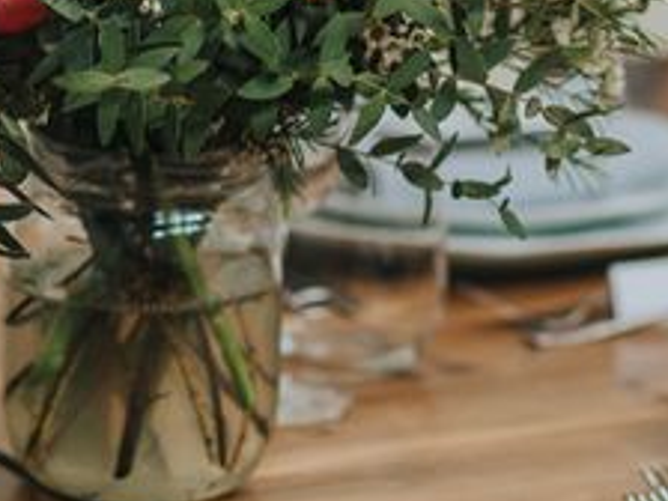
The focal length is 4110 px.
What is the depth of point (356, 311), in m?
1.941
